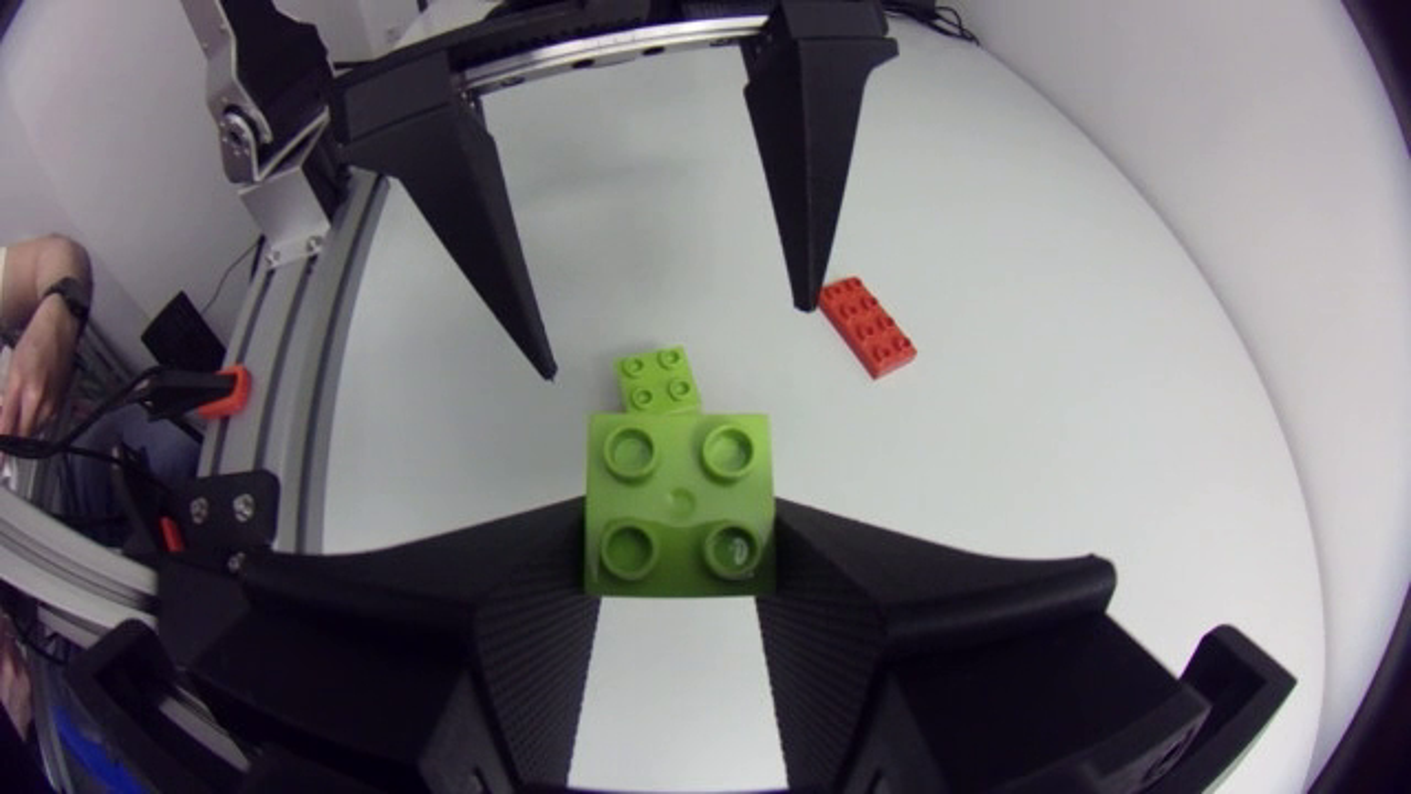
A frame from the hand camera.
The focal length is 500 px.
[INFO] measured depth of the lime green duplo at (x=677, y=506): 8.2 centimeters
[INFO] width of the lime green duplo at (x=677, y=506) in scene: 3.1 centimeters
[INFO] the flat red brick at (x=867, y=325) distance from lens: 26.8 centimeters
